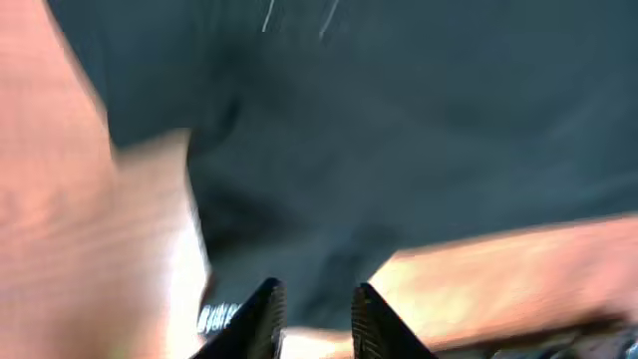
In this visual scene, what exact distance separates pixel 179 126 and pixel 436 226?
0.775 feet

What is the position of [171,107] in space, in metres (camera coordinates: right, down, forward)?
(-0.100, -0.049, 0.217)

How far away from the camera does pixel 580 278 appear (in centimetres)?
38.1

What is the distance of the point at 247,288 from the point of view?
0.943ft

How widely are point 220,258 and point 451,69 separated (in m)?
0.239

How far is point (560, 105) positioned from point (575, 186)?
0.314 ft

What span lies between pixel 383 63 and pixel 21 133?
24.4 centimetres

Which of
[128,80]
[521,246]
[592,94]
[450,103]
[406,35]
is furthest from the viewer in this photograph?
[521,246]

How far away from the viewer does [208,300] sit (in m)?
0.284

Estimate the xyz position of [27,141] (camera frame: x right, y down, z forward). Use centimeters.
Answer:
(-18.9, -2.5, 20.7)

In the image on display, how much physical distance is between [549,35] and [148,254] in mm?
362

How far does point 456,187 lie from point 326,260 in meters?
0.134

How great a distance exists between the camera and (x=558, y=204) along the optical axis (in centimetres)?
32.7

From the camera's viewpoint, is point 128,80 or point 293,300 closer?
point 128,80

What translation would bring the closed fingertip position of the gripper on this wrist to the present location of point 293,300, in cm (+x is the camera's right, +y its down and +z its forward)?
(-2.5, 7.9, 20.9)

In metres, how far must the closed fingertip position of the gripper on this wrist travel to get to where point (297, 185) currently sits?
0.167

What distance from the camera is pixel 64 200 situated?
0.225 metres

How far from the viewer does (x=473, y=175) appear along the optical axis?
0.290 meters

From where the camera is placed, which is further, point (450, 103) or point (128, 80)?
point (450, 103)

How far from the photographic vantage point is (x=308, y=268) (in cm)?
29.3

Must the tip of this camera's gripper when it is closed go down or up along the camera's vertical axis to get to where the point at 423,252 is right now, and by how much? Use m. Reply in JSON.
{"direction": "down", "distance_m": 0.036}

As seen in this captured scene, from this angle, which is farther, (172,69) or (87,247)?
(87,247)

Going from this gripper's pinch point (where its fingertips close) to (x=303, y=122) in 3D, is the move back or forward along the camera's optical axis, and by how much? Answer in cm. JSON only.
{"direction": "forward", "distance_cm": 14.4}

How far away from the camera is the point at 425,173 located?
10.98 inches

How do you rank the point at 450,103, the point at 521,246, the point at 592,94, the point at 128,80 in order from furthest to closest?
1. the point at 521,246
2. the point at 592,94
3. the point at 450,103
4. the point at 128,80

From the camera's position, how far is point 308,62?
22.4 cm

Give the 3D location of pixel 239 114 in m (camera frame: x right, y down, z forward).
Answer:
(-0.057, -0.047, 0.228)
